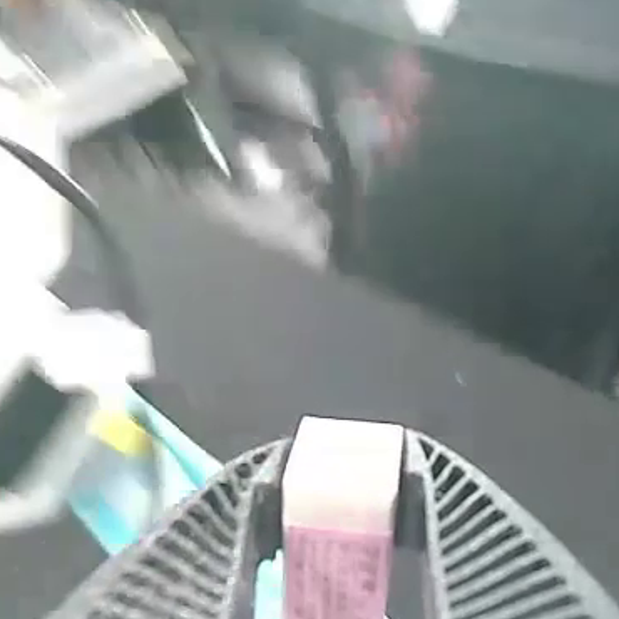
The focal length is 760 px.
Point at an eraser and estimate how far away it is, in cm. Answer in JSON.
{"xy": [338, 566], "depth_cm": 12.5}
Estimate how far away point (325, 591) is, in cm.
12.7
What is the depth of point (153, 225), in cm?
69.2
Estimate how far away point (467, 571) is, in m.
0.097
